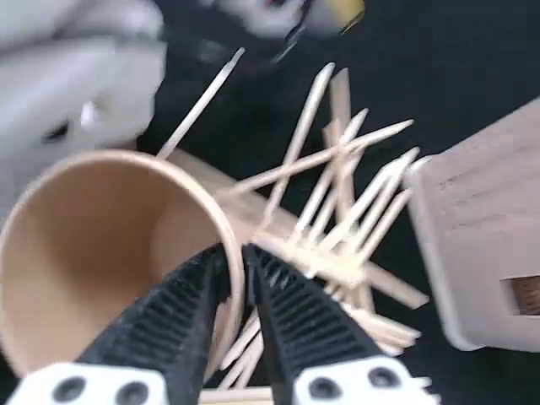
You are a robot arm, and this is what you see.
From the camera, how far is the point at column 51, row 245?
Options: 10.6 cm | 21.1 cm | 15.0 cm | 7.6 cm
15.0 cm
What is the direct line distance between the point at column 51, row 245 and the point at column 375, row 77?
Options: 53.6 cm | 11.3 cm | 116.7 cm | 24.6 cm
24.6 cm
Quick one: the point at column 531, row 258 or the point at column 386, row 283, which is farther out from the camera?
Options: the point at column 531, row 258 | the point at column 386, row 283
the point at column 386, row 283
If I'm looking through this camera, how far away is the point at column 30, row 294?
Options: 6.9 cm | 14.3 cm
14.3 cm
